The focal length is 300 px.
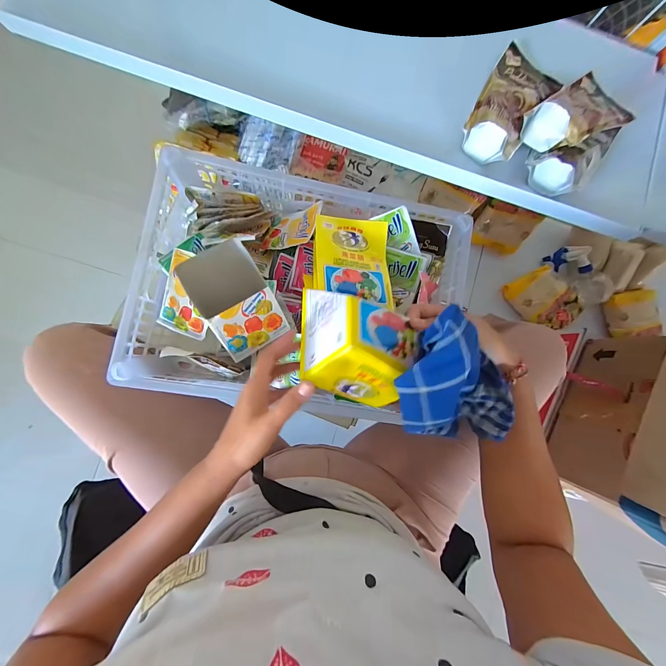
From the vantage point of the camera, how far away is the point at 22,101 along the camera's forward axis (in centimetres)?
101.8

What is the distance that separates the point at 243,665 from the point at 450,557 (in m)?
0.447

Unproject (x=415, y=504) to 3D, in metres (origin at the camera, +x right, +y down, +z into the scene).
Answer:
(0.116, 0.241, 0.423)

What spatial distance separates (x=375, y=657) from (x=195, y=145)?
0.906 metres

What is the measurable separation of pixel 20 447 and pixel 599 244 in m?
2.414

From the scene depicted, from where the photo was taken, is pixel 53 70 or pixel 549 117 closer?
pixel 549 117

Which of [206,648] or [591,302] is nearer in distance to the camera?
[206,648]

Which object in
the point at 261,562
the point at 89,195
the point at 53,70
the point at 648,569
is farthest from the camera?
the point at 89,195

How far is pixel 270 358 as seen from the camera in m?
0.312

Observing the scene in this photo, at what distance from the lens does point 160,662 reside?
0.168m

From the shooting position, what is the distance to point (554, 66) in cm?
55.3

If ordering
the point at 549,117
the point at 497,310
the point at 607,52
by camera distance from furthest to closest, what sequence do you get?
the point at 497,310
the point at 607,52
the point at 549,117

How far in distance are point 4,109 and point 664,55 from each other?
1.708 metres

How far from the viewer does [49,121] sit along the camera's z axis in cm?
110.8

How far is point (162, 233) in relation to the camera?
41.6 centimetres

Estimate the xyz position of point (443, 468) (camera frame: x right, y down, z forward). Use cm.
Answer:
(15.9, 19.5, 43.1)

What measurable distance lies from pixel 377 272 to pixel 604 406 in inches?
20.52

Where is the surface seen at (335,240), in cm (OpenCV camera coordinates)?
(0.3, -12.1, 39.3)

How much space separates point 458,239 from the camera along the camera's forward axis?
445 millimetres

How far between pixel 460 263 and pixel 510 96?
8.54 inches

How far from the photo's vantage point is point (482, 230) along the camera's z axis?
812 mm

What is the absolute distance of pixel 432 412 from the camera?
0.279 m

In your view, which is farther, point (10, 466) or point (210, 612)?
point (10, 466)
